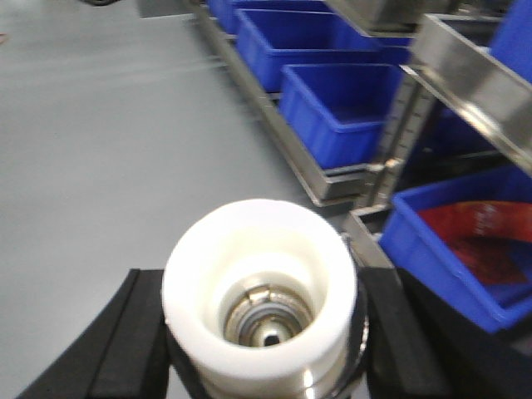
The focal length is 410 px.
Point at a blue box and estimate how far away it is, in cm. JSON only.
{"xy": [276, 39], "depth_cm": 171.6}
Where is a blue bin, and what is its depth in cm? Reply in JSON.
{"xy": [335, 104], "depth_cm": 157.4}
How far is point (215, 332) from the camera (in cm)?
10.9
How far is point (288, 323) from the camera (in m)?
0.116
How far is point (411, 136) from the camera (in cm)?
108.8
